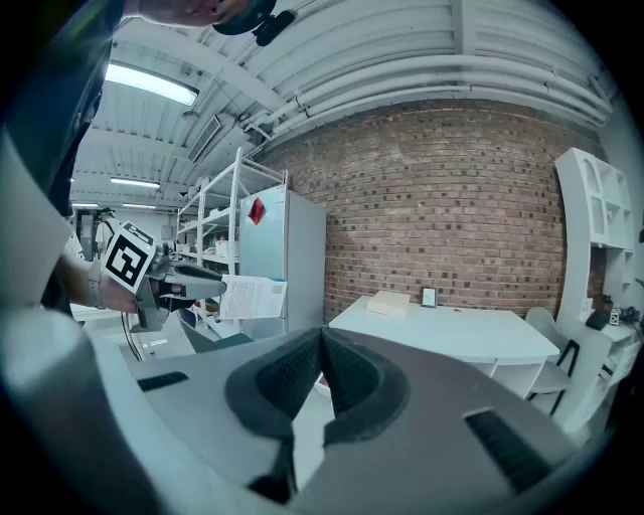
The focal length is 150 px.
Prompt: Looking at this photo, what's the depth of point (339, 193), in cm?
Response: 133.8cm

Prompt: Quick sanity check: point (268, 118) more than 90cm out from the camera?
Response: yes

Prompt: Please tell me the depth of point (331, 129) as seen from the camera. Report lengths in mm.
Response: 1342mm

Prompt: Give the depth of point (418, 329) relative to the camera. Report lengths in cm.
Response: 66.1cm

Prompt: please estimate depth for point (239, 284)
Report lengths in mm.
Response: 260mm

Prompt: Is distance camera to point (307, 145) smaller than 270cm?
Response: yes

